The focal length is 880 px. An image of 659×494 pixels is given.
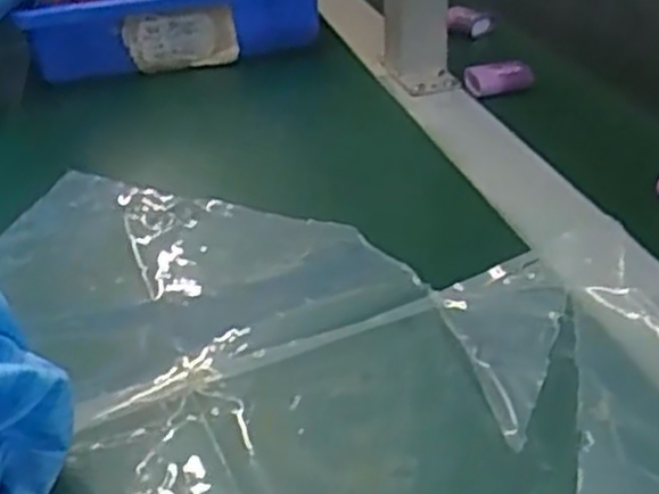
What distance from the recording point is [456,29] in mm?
738

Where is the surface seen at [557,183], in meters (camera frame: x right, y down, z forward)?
(0.133, -0.037, 0.510)

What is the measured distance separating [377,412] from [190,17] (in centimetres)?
44.0

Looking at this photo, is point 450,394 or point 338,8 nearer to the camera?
point 450,394

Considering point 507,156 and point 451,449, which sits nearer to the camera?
point 451,449

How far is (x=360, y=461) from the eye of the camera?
33.2 centimetres

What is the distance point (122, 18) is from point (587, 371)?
48.6 cm

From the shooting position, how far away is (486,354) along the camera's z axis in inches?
13.66

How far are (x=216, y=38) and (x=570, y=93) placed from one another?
0.926 ft

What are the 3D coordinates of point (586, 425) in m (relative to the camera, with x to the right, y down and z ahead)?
(0.093, 0.064, 0.316)

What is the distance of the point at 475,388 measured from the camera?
0.351 metres

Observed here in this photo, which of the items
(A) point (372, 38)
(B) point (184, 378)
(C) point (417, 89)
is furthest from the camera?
(A) point (372, 38)

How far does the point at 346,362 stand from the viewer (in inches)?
14.83

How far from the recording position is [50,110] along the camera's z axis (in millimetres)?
713

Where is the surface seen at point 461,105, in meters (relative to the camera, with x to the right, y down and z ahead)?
(0.093, -0.099, 0.615)

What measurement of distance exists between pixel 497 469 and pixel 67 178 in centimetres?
34.5

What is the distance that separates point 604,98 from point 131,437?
1.512 feet

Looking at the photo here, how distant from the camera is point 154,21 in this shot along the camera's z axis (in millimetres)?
689

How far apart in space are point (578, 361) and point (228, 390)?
5.60 inches

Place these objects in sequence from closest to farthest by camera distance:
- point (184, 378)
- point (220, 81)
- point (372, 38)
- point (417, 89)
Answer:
point (184, 378)
point (417, 89)
point (220, 81)
point (372, 38)

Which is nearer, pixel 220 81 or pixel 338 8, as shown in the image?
pixel 220 81

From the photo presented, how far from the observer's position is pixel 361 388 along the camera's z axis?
36.3cm

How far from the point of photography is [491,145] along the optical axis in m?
0.558
